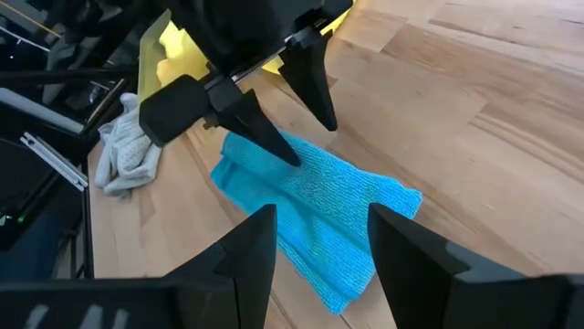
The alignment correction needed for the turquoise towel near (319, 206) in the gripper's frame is 1 cm to the right and 6 cm down.
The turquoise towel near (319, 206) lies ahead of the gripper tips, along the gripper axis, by 11 cm.
